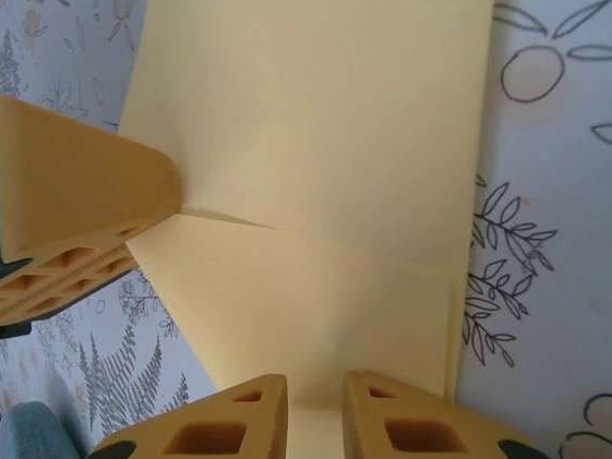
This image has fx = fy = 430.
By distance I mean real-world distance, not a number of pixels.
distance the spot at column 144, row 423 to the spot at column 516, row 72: 8.0 cm
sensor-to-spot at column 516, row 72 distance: 6.4 cm
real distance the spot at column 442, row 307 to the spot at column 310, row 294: 3.1 cm
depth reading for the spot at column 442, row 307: 7.7 cm
